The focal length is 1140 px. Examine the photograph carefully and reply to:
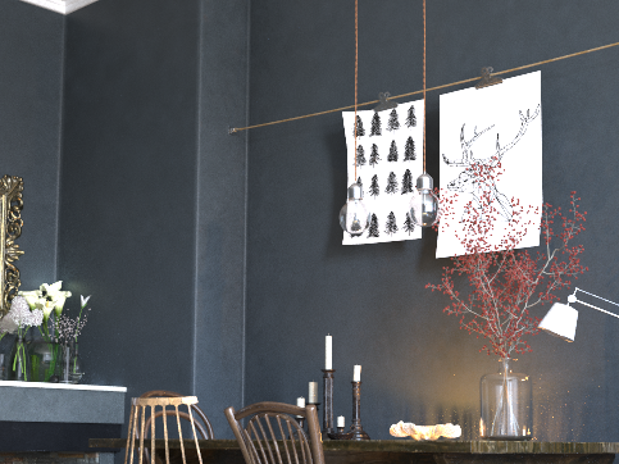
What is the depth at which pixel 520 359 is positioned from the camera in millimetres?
4156

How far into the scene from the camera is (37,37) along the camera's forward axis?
5.93 m

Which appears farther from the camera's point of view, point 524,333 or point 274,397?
point 274,397

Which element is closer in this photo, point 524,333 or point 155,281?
point 524,333

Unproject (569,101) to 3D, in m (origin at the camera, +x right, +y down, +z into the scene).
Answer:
(0.94, -0.47, 4.18)

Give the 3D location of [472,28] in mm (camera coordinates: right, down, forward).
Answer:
(638, -793, 4539)

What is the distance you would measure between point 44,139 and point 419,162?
227cm

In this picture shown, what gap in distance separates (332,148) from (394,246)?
59 cm

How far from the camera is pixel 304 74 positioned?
517 centimetres

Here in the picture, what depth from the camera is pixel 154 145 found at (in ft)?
17.7

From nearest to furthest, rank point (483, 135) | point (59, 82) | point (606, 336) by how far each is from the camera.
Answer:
point (606, 336) → point (483, 135) → point (59, 82)

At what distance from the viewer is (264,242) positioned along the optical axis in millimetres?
5203

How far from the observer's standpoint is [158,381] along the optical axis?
16.8 ft

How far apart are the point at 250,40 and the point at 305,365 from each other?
5.27ft

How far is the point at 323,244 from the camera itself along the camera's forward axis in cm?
494

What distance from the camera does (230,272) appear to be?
17.0 ft

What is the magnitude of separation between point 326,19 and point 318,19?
0.05 m

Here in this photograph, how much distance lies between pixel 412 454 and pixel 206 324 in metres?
2.03

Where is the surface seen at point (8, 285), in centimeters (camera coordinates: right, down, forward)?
(-149, 26, 560)

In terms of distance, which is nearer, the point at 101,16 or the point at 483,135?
the point at 483,135

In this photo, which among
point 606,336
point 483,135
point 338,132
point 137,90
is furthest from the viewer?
point 137,90

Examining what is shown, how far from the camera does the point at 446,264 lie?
4.46 m

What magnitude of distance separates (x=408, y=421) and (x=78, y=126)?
245 cm
